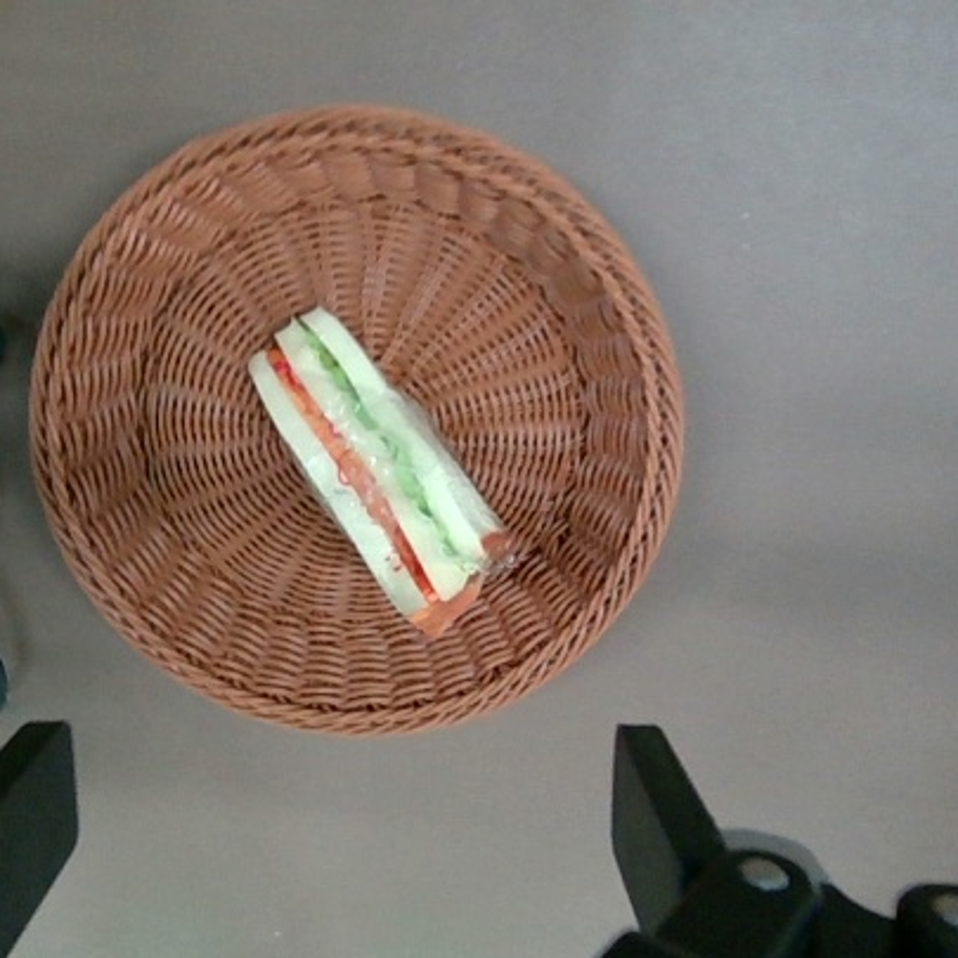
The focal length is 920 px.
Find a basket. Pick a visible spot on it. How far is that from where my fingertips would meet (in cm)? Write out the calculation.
Where the fingertips would meet: at (352, 737), depth ≈ 16.3 cm
Basket: at (178, 467), depth ≈ 45.9 cm
Forward = object depth − fingertip depth = 45.9 − 16.3 = 29.6 cm
Right of the fingertips ≈ -10.9 cm
Down from the fingertips ≈ -4.0 cm
Distance = √(forward² + right² + down²) = √(29.6² + (-10.9)² + (-4.0)²) = 31.8 cm
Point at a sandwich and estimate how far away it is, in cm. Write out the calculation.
Position in the image: (382, 467)
Edge pixels: (324, 506), (432, 429)
Size in the image = √((432 − 324)² + (506 − 429)²) = 133 px
Physical size ≈ 5.5 cm
Distance from the camera = focal length × physical size ÷ size in the image = 920 × 5.5 ÷ 133 = 38.0 cm
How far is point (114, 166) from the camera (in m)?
0.429
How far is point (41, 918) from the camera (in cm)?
55.8
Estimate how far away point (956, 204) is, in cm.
43.3
